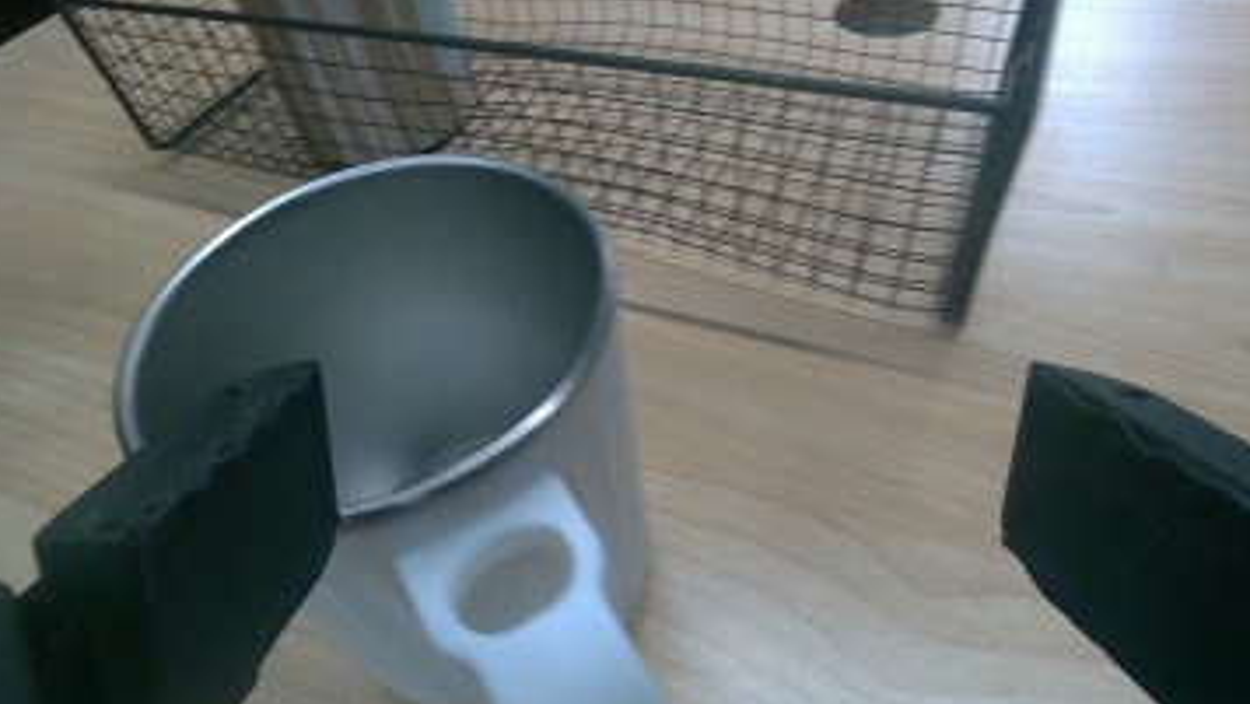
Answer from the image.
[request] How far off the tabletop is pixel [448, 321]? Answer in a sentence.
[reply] It's 5.7 cm up.
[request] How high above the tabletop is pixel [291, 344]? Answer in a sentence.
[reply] It's 7.1 cm up.
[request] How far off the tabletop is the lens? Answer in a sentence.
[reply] The camera is at 18.8 cm.
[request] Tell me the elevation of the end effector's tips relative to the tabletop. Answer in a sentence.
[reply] I'd estimate 9.9 cm.
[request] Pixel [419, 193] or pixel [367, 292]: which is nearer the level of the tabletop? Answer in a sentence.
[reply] It's pixel [367, 292].
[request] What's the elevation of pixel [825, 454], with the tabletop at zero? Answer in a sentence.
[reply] It's 0.0 cm up.
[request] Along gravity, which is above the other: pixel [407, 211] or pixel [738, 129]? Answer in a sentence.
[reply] Pixel [407, 211] is higher.
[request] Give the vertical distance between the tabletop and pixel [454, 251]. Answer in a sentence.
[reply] It's 7.8 cm up.
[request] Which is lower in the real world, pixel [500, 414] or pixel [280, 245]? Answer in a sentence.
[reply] Pixel [500, 414] is lower.
